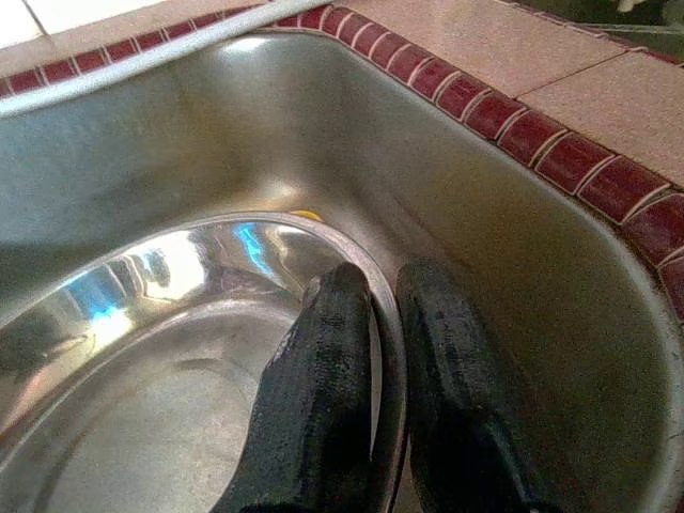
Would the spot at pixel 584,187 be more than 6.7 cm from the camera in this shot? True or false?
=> true
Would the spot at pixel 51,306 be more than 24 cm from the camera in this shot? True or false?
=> false
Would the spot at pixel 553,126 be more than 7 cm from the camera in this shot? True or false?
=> true
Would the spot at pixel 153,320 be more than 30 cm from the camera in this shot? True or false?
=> false
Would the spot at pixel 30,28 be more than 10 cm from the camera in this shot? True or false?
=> true
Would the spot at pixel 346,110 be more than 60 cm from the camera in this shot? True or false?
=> false
